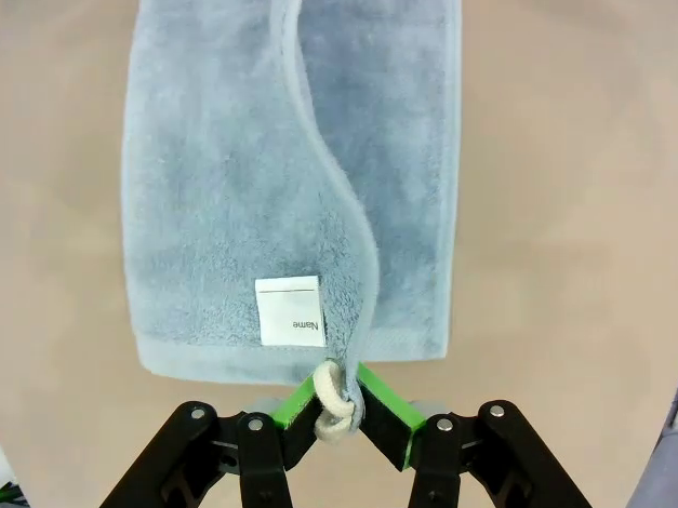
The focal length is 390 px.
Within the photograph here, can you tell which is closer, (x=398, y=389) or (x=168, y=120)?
(x=168, y=120)

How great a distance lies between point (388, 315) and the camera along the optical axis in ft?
0.66

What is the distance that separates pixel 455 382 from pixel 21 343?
304mm

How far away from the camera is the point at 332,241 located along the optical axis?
7.64 inches

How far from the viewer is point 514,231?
0.635ft

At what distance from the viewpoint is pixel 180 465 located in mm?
85

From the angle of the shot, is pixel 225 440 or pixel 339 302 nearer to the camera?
pixel 225 440

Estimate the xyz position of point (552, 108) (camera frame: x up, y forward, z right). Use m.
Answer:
(0.080, 0.181, 0.115)

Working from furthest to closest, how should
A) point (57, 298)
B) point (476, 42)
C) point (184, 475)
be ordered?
point (57, 298)
point (476, 42)
point (184, 475)

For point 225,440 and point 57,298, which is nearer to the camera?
point 225,440

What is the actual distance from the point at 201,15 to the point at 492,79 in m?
0.16

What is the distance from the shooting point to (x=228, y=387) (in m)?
0.21

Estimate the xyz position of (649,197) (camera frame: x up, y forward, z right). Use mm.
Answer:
(37, 187, 192)

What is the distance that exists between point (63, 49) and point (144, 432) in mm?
260

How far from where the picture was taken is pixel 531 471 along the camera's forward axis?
3.15 inches

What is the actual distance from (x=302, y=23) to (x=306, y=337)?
165 mm

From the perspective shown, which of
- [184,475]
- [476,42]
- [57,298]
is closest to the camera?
[184,475]

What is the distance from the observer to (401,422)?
0.352 ft

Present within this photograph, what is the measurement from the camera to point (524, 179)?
18.9 cm

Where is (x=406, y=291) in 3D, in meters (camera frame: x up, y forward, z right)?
(-0.019, 0.199, 0.034)

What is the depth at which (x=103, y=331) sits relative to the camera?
0.691 feet

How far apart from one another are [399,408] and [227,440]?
52mm

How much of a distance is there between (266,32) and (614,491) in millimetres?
419
